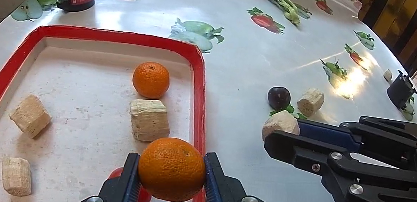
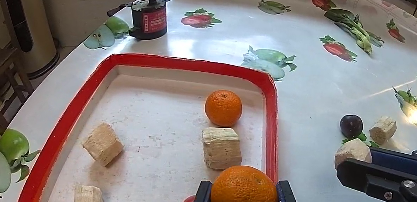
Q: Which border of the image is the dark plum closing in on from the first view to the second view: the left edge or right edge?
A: right edge
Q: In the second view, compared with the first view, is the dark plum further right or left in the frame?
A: right
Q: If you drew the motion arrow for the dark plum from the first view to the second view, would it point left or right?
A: right
